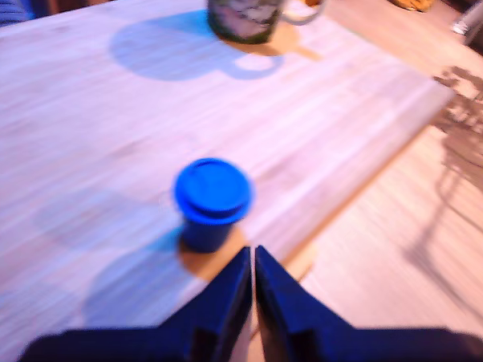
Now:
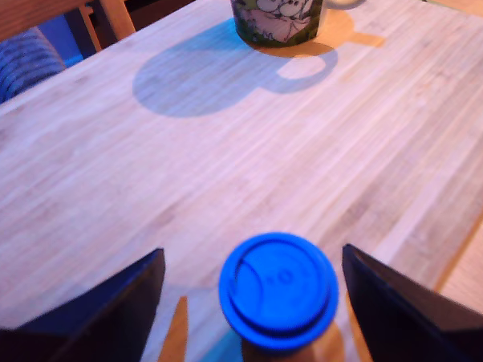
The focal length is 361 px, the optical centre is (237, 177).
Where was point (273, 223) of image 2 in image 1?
hidden
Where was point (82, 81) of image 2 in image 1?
[62, 29]
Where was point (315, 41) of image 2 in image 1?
[268, 44]
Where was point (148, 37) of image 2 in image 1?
[126, 7]
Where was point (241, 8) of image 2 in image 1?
[215, 2]
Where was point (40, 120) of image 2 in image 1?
[20, 54]
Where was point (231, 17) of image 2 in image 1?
[203, 8]
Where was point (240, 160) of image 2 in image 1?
[194, 120]
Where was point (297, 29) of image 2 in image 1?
[257, 31]
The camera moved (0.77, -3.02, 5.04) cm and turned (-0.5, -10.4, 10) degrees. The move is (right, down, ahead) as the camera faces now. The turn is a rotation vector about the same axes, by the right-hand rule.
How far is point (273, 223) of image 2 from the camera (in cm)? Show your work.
Same point in image 1: hidden, so can't triangulate
Estimated depth: about 17.2 cm
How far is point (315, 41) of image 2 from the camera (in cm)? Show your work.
Same point in image 1: (268, 44)
Lens distortion: small
Corrected for the turn = (268, 44) rotated by (0.5, 10.4, -10) degrees = (311, 28)
Disparity in y = 28 - 41 = -13 px
Pixels from centre = 28 - 177 = -149 px
Depth = (focal length * move down - pixels from centre * move ahead) / disparity = (361 * (-3.02) - (-149) * 5.04) / (-13) = (-1090.22 - (-750.96)) / (-13) = -339.26 / (-13) = 26.1 cm
